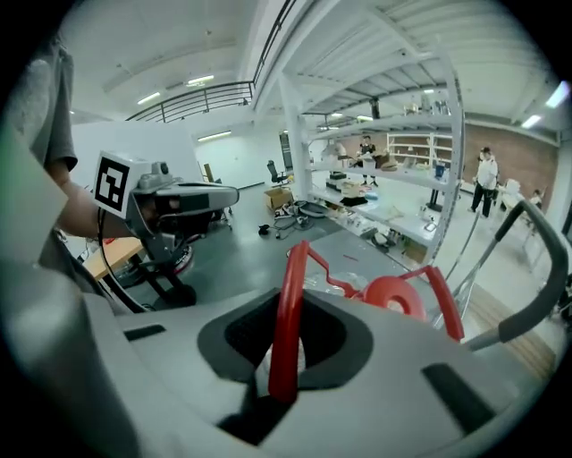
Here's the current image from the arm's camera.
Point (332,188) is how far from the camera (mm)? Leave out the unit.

2172

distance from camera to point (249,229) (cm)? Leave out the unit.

206.0

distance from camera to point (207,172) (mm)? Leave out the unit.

3564

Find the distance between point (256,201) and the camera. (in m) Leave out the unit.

3.370

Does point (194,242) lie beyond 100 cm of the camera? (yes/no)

yes

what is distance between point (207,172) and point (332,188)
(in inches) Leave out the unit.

140.8

